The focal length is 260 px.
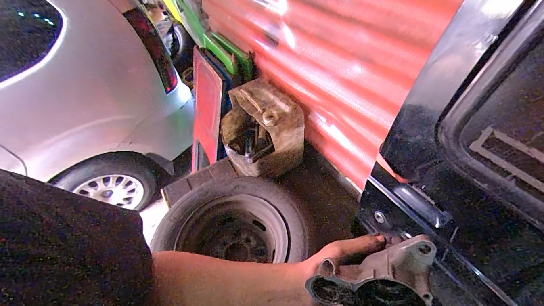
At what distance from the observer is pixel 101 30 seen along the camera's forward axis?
48.01 inches

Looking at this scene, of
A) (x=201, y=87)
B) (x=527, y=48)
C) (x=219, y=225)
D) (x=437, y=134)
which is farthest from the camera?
(x=201, y=87)

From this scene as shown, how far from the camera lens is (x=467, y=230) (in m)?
0.571

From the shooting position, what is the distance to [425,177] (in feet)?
1.751

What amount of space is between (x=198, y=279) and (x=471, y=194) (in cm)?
49.6

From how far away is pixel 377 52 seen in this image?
1.837 ft

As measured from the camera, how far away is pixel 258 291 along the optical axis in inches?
13.33

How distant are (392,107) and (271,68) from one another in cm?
48.9

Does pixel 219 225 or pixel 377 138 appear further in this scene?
pixel 219 225

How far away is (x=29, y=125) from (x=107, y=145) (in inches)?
12.67

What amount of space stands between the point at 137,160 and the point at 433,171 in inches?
59.89

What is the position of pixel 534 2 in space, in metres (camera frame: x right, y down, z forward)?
(0.292, -0.168, 0.290)

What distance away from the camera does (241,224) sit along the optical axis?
858 mm

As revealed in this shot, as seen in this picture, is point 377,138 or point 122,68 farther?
point 122,68

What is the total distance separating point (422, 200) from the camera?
1.858ft

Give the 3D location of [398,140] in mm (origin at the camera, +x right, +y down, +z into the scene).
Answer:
(261, -25, 540)

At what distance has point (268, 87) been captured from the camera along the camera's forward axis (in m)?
0.953

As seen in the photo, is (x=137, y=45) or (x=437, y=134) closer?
(x=437, y=134)

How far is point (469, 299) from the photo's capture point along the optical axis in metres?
0.659

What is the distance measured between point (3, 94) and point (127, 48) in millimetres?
557

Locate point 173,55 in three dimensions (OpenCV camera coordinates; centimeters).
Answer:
(-87.7, -86.6, 233.2)

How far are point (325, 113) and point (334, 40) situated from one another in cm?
26.0

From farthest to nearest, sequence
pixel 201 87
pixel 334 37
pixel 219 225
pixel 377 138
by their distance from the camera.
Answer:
pixel 201 87
pixel 219 225
pixel 377 138
pixel 334 37
